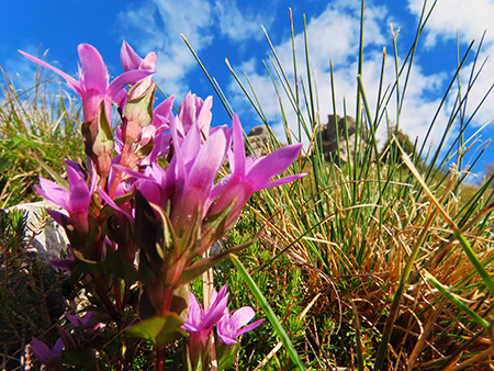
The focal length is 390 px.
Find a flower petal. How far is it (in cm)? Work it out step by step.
Pixel: (58, 71)
Endpoints: (19, 51), (81, 89)
Size in the image = √((81 − 19)² + (89 − 51)²) = 73 px
True size ≈ 1.3 cm
Distance from the camera = focal length × true size ÷ size in the image = 390 × 1.3 ÷ 73 = 6.9 cm
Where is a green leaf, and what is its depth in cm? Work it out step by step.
Pixel: (210, 262)
Endpoints: (179, 280), (258, 237)
Size in the image = √((258 − 179)² + (280 − 237)²) = 90 px
True size ≈ 1.3 cm
Distance from the camera = focal length × true size ÷ size in the image = 390 × 1.3 ÷ 90 = 5.6 cm
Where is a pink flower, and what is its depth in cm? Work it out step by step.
Pixel: (94, 81)
Endpoints: (19, 52), (122, 89)
Size in the image = √((122 − 19)² + (89 − 52)²) = 109 px
True size ≈ 2.0 cm
Distance from the camera = focal length × true size ÷ size in the image = 390 × 2.0 ÷ 109 = 7.2 cm
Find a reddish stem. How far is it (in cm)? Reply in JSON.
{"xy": [105, 298], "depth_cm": 7.3}
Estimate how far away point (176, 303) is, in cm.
6.2
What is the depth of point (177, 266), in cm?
5.9
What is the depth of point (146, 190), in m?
0.062
